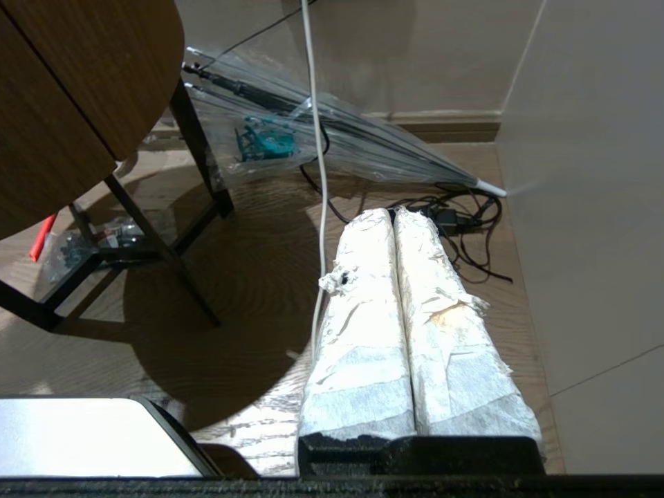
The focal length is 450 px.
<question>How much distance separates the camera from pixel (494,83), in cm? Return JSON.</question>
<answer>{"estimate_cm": 79.9}</answer>
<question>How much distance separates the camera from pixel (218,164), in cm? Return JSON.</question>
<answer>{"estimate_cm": 81.3}</answer>
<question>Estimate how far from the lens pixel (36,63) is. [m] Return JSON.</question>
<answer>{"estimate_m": 0.278}</answer>
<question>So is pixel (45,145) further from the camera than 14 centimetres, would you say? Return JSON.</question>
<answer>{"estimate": true}</answer>
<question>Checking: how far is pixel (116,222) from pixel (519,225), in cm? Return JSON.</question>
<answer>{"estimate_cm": 74.8}</answer>
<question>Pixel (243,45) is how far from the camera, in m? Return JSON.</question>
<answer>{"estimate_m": 0.745}</answer>
